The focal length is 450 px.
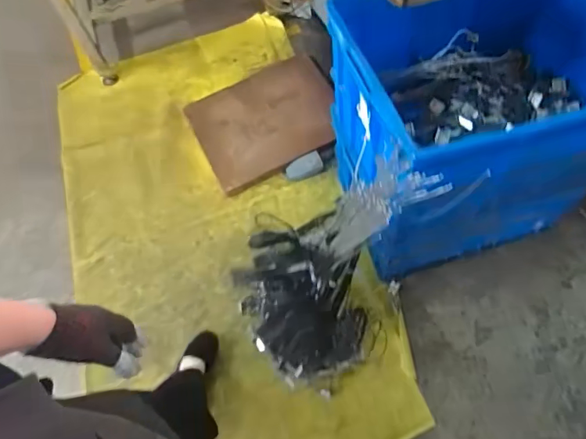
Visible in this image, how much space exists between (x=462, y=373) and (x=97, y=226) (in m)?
1.191

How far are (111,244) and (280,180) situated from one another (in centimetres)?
58.4

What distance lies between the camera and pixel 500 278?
1.299 m

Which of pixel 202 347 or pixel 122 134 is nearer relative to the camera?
pixel 202 347

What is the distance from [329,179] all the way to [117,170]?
736 millimetres

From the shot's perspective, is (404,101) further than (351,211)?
Yes

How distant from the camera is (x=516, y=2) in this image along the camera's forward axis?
0.953m

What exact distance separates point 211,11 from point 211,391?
1416mm

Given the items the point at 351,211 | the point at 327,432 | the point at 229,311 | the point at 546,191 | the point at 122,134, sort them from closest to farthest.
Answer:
the point at 351,211
the point at 546,191
the point at 327,432
the point at 229,311
the point at 122,134

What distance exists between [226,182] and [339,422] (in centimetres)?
78.3

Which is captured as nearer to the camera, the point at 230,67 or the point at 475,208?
the point at 475,208

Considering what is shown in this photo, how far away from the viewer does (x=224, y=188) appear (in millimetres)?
1458

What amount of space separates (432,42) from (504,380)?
869mm

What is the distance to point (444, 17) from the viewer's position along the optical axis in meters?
1.025

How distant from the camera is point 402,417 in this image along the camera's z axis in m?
1.128

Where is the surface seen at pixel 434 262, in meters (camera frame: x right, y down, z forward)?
(0.400, 0.120, 1.275)

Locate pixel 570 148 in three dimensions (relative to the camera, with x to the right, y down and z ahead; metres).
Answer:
(0.520, -0.134, 0.838)

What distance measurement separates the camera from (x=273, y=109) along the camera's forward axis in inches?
61.01

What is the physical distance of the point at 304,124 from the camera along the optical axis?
150.5 centimetres

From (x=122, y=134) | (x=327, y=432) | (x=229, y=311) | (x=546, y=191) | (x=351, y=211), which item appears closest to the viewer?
(x=351, y=211)

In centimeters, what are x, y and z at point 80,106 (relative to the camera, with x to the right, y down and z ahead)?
(-80.5, -42.8, 169.2)

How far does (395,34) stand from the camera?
3.526 ft

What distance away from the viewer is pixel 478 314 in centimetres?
124.0
